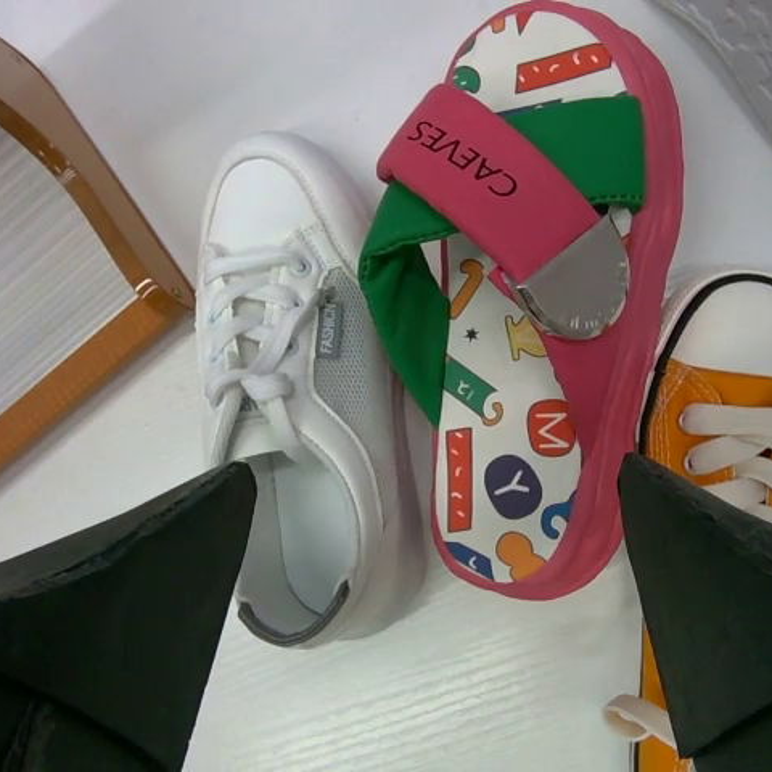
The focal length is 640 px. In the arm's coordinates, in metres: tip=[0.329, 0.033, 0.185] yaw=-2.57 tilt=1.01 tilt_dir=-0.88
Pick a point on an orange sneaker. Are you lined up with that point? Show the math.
Orange sneaker: pixel (735, 467)
Going straight down, the gripper lands at: (496, 472)
Error right in the image ≈ 0.091 m
Error up in the image ≈ 0.001 m
Image right, in the arm's axes = (cos(yaw), sin(yaw)) = (cos(-2.57), sin(-2.57)) = (-0.841, -0.541)
Image up, in the arm's axes = (-sin(yaw), cos(yaw)) = (0.541, -0.841)
Move = error right × image right + error up × image up = 0.091 × (-0.841, -0.541) + 0.001 × (0.541, -0.841) = (-0.076, -0.050) m
Goal = tip + move = (0.329, 0.033) + (-0.076, -0.050) = (0.253, -0.017) m
Distance to move = √((-0.076)² + (-0.050)²) = 0.091 m
Lined up (within 0.02 m)? 0.091 ≥ 0.02, so no
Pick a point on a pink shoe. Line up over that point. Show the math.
Pink shoe: pixel (542, 322)
Going straight down, the gripper lands at: (496, 472)
Error right in the image ≈ 0.023 m
Error up in the image ≈ 0.048 m
Image right, in the arm's axes = (cos(yaw), sin(yaw)) = (cos(-2.57), sin(-2.57)) = (-0.841, -0.541)
Image up, in the arm's axes = (-sin(yaw), cos(yaw)) = (0.541, -0.841)
Move = error right × image right + error up × image up = 0.023 × (-0.841, -0.541) + 0.048 × (0.541, -0.841) = (0.007, -0.053) m
Goal = tip + move = (0.329, 0.033) + (0.007, -0.053) = (0.336, -0.020) m
Distance to move = √(0.007² + (-0.053)²) = 0.053 m
Lined up before the move (within 0.02 m)? 0.053 ≥ 0.02, so no
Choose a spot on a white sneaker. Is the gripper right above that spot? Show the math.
White sneaker: pixel (285, 386)
Going straight down, the gripper lands at: (496, 472)
Error right in the image ≈ -0.077 m
Error up in the image ≈ 0.033 m
Image right, in the arm's axes = (cos(yaw), sin(yaw)) = (cos(-2.57), sin(-2.57)) = (-0.841, -0.541)
Image up, in the arm's axes = (-sin(yaw), cos(yaw)) = (0.541, -0.841)
Move = error right × image right + error up × image up = -0.077 × (-0.841, -0.541) + 0.033 × (0.541, -0.841) = (0.083, 0.014) m
Goal = tip + move = (0.329, 0.033) + (0.083, 0.014) = (0.412, 0.047) m
Distance to move = √(0.083² + 0.014²) = 0.084 m
Lined up (within 0.02 m)? 0.084 ≥ 0.02, so no
